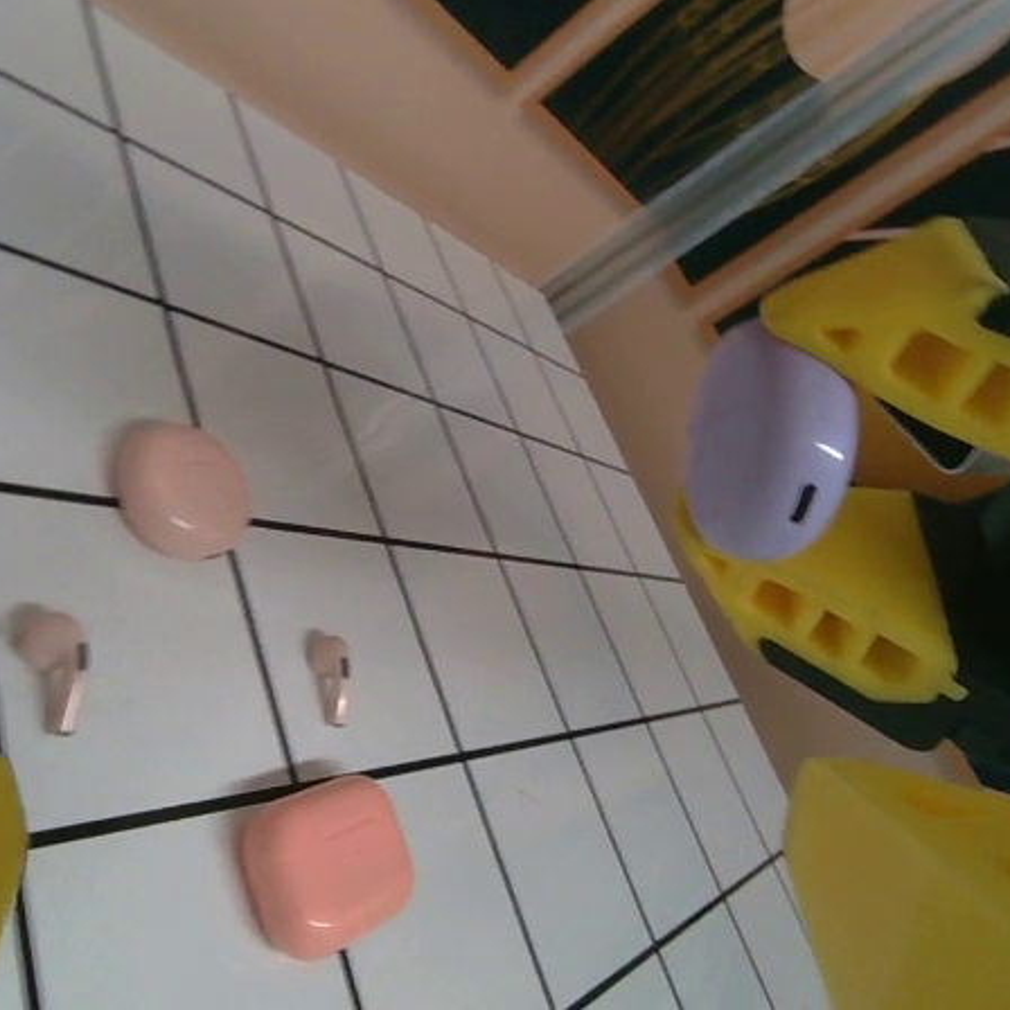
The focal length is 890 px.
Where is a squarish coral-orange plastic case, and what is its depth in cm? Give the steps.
Location: (325, 864)
Opposite edges: (300, 795), (353, 941)
Apparent size = √((353 − 300)² + (941 − 795)²) = 155 px
True size ≈ 4.3 cm
Depth = focal length × true size ÷ apparent size = 890 × 4.3 ÷ 155 = 24.7 cm
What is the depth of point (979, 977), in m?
0.064
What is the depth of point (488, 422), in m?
0.573
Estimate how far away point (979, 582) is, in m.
0.198
